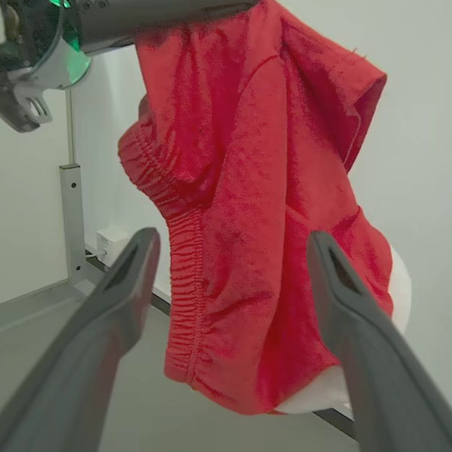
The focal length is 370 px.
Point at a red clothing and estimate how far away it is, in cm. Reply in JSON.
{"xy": [240, 145], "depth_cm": 15.3}
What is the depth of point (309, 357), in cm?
16.2
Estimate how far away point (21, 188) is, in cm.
80.7
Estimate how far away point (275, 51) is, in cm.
15.9
